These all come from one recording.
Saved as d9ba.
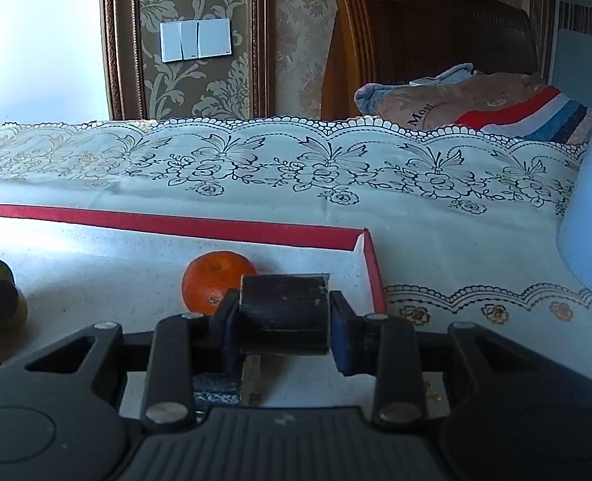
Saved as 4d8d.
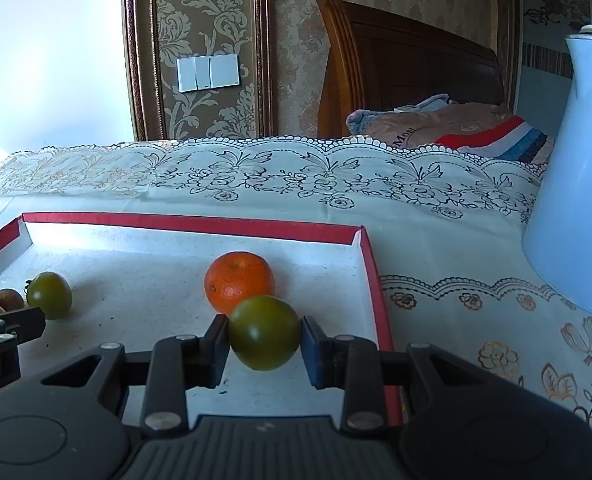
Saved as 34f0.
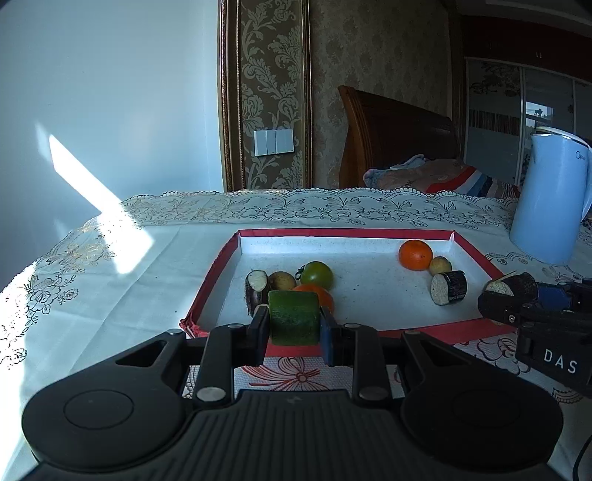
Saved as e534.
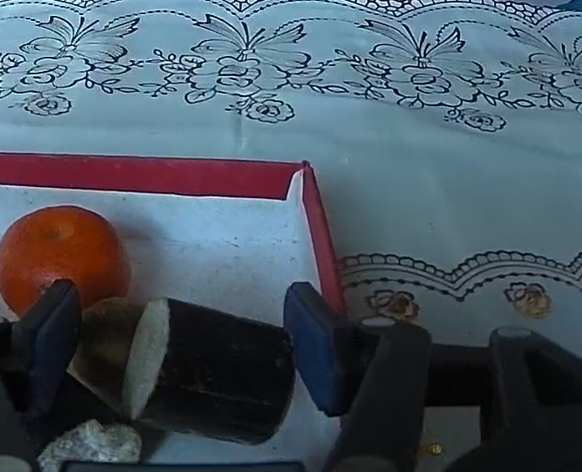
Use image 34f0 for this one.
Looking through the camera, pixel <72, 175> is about 603 millimeters away.
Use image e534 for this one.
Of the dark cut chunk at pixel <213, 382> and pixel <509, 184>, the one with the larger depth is pixel <509, 184>.
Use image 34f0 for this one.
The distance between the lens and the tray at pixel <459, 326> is 196 millimeters.
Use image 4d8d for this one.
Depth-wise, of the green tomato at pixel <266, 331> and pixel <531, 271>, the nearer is the green tomato at pixel <266, 331>.
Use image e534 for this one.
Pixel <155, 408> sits 126 millimeters from the camera.
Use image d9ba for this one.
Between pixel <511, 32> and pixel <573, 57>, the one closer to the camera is pixel <511, 32>.
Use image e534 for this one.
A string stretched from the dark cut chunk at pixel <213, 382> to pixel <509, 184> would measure 207 millimeters.
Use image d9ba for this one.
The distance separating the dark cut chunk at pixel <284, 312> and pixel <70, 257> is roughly 208 millimeters.
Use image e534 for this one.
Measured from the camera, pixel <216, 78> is 362 millimeters away.
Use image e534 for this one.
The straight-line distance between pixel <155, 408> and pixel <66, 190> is 124 millimeters.
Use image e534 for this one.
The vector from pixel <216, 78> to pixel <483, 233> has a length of 190 millimeters.
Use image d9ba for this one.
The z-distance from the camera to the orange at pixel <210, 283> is 203 millimeters.
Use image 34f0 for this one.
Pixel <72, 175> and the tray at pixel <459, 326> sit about 924 millimeters from each other.
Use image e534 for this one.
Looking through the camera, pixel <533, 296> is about 226 millimeters away.
